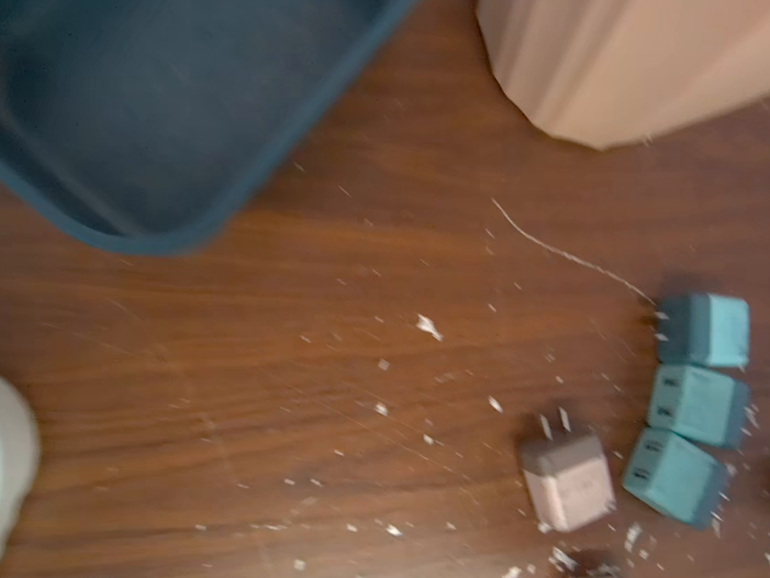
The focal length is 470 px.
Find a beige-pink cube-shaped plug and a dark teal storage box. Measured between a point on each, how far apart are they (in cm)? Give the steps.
Beige-pink cube-shaped plug: at (566, 471), depth ≈ 26.6 cm
Dark teal storage box: at (126, 30), depth ≈ 25.3 cm
Gap across the image ≈ 33.4 cm
Depth gap = 26.6 − 25.3 = 1.3 cm
Straight-line distance = √(gap across the image² + depth gap²) = √(33.4² + 1.3²) = 33.4 cm
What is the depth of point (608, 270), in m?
0.31
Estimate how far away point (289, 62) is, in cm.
26.7
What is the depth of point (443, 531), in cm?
27.8
